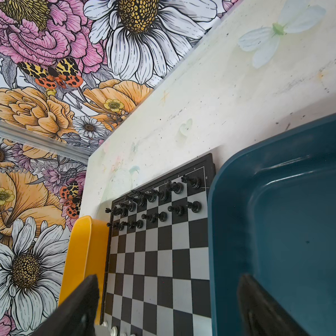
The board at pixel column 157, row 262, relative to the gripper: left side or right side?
left
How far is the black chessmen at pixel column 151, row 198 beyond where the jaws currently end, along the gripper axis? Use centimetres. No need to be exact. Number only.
24
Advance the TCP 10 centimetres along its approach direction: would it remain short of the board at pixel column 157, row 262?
Yes.
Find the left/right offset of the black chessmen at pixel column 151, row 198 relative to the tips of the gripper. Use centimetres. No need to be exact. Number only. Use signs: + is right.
-3
